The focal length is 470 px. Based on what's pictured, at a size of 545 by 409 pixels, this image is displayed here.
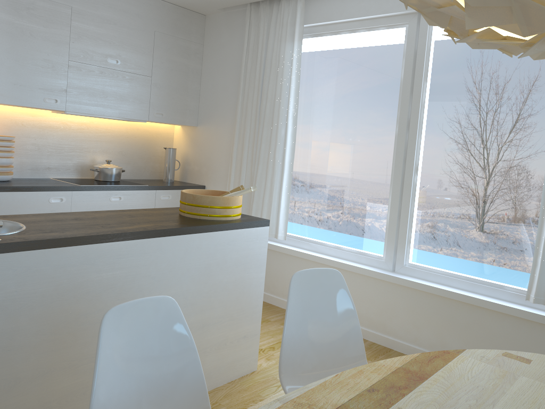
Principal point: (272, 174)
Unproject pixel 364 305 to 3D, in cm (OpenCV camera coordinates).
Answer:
(70, 101, 362)

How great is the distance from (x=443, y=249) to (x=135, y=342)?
2.50 meters

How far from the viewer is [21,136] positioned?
402 cm

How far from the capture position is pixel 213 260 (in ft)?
8.44

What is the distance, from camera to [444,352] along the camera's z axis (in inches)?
65.1

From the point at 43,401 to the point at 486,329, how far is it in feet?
8.42

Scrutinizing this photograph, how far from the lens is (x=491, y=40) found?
0.83m

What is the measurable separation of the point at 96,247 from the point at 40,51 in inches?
92.1

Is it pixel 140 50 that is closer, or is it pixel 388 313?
pixel 388 313

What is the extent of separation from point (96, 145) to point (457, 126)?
3.24m

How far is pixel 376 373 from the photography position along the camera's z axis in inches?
56.9

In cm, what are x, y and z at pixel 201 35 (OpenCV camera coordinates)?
(-73, -144, 487)

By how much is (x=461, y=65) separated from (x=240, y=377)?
98.9 inches

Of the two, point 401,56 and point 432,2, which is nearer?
point 432,2

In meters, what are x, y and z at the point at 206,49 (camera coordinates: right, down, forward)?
(-0.69, -1.29, 4.87)

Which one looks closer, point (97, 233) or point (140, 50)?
point (97, 233)

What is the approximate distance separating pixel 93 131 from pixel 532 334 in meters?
3.92

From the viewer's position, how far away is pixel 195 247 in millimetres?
2465

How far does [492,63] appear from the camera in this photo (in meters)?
3.12

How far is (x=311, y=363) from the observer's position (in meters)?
1.90

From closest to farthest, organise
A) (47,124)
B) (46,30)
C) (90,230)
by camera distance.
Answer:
(90,230) < (46,30) < (47,124)

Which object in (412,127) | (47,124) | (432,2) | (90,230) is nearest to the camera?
(432,2)

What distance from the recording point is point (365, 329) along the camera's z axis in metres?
3.60
